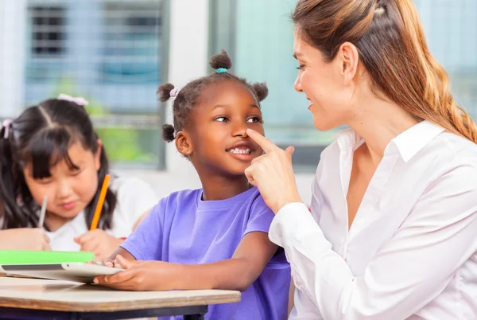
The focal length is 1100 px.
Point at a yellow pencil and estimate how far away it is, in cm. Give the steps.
Position in the image: (100, 203)
Edges: (92, 229), (108, 174)
Apparent size = √((108 − 92)² + (229 − 174)²) = 57 px
Physical size ≈ 10.0 cm
Depth = focal length × physical size / apparent size = 1100 × 10.0 / 57 = 193.0 cm
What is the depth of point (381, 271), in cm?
144.2
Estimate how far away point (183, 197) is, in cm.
176.5
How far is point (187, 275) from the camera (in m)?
1.43
